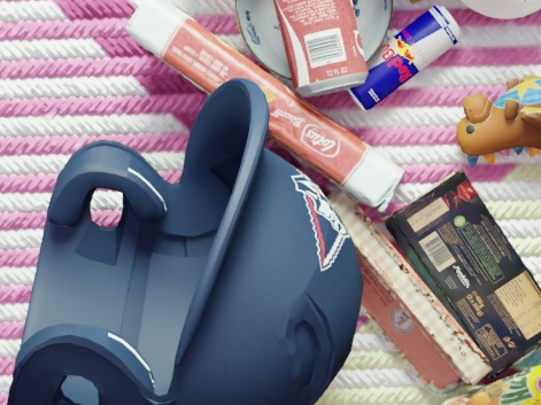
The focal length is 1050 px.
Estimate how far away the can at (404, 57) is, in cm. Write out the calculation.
Endpoints: (350, 94), (453, 16)
True size ≈ 9.7 cm
Apparent size = sqrt((453 - 350)^2 + (94 - 16)^2) = 129 px
Depth = focal length * true size / apparent size = 1050 * 9.7 / 129 = 79.0 cm
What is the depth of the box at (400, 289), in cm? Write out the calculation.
Endpoints: (328, 198), (474, 384)
True size ≈ 18.1 cm
Apparent size = sqrt((474 - 328)^2 + (384 - 198)^2) = 236 px
Depth = focal length * true size / apparent size = 1050 * 18.1 / 236 = 80.5 cm
